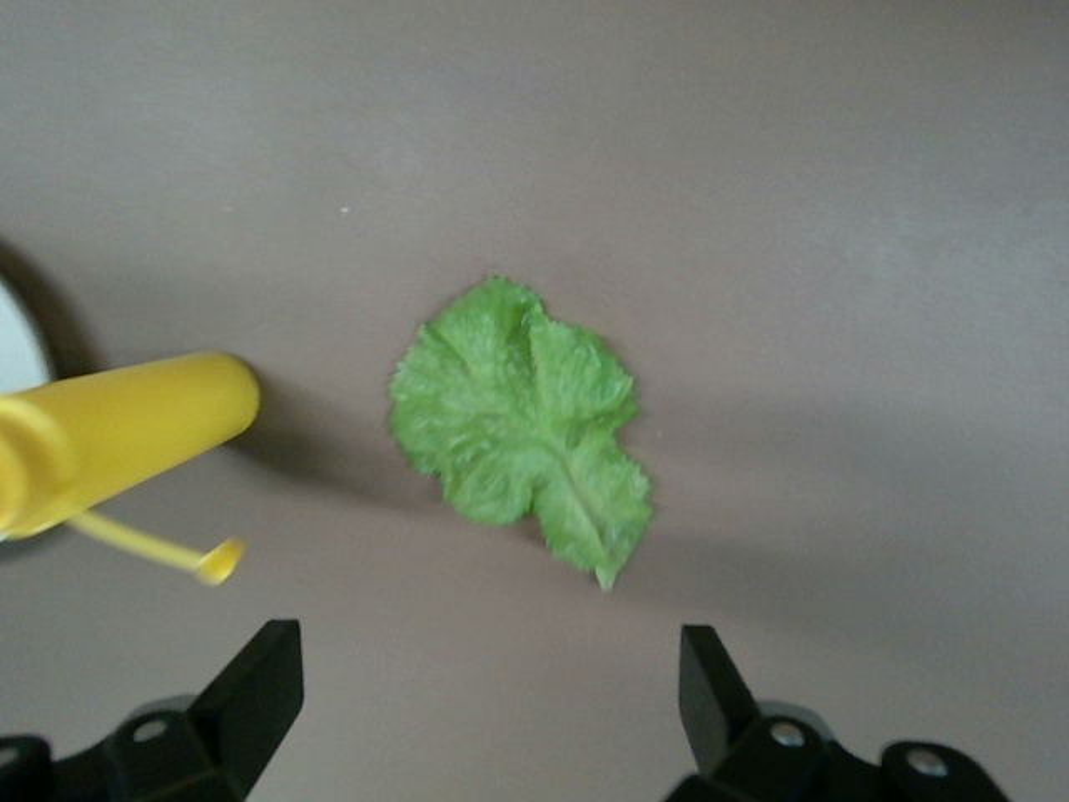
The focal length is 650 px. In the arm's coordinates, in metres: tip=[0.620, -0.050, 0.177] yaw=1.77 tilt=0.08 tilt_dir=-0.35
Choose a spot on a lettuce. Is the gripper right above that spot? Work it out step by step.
Lettuce: pixel (513, 400)
Going straight down, the gripper lands at: (526, 464)
Offset right in the image: about -0.006 m
Offset up in the image: about 0.031 m
Image right, in the arm's axes = (cos(yaw), sin(yaw)) = (cos(1.77), sin(1.77)) = (-0.198, 0.980)
Image up, in the arm's axes = (-sin(yaw), cos(yaw)) = (-0.980, -0.198)
Move = offset right * image right + offset up * image up = -0.006 * (-0.198, 0.980) + 0.031 * (-0.980, -0.198) = (-0.029, -0.012) m
Goal = tip + move = (0.620, -0.050) + (-0.029, -0.012) = (0.591, -0.062) m
Length of the move = sqrt((-0.029)^2 + (-0.012)^2) = 0.031 m
Lined up (within 0.02 m)? 0.031 >= 0.02, so no
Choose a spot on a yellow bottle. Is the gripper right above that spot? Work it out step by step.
Yellow bottle: pixel (84, 438)
Going straight down, the gripper lands at: (526, 464)
Offset right in the image: about -0.143 m
Offset up in the image: about 0.039 m
Image right, in the arm's axes = (cos(yaw), sin(yaw)) = (cos(1.77), sin(1.77)) = (-0.198, 0.980)
Image up, in the arm's axes = (-sin(yaw), cos(yaw)) = (-0.980, -0.198)
Move = offset right * image right + offset up * image up = -0.143 * (-0.198, 0.980) + 0.039 * (-0.980, -0.198) = (-0.010, -0.148) m
Goal = tip + move = (0.620, -0.050) + (-0.010, -0.148) = (0.610, -0.198) m
Length of the move = sqrt((-0.010)^2 + (-0.148)^2) = 0.148 m
Lined up (within 0.02 m)? 0.148 >= 0.02, so no
